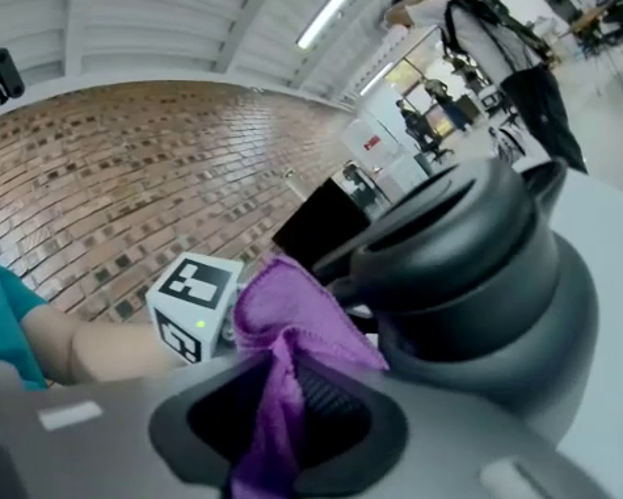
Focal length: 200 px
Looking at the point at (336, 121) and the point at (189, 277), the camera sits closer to the point at (189, 277).
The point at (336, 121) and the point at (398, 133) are 2.63m apart.
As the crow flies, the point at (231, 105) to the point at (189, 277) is 1.68m.
